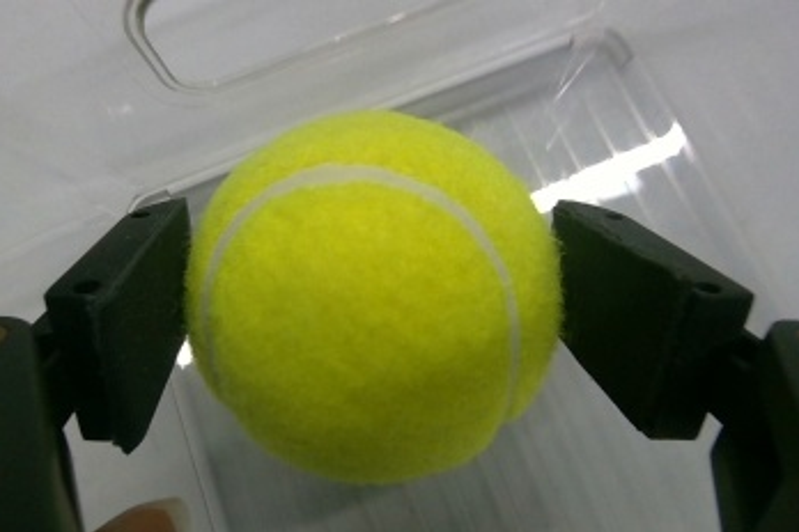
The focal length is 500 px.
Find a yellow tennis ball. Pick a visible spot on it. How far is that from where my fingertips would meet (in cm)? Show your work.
Where the fingertips would meet: pixel (359, 253), depth ≈ 10.8 cm
Yellow tennis ball: pixel (368, 299), depth ≈ 7.4 cm
Forward = object depth − fingertip depth = 7.4 − 10.8 = -3.4 cm
Right of the fingertips ≈ 0.0 cm
Down from the fingertips ≈ 0.8 cm
Total distance = √(forward² + right² + down²) = √((-3.4)² + 0.0² + 0.8²) = 3.5 cm
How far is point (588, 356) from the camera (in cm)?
9.2
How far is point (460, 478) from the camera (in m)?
0.115
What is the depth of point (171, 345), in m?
0.091
